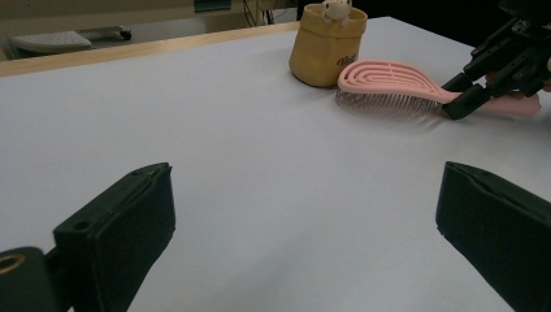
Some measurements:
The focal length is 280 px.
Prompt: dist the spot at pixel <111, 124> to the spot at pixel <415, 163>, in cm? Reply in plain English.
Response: As the crow flies, the spot at pixel <111, 124> to the spot at pixel <415, 163> is 27.4 cm.

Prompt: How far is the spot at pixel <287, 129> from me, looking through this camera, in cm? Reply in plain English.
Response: The depth of the spot at pixel <287, 129> is 27.2 cm.

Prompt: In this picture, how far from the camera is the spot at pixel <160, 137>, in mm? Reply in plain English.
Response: In this image, the depth of the spot at pixel <160, 137> is roughly 243 mm.

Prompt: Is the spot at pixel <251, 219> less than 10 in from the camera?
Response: Yes.

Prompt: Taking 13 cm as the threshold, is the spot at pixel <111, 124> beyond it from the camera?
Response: Yes.

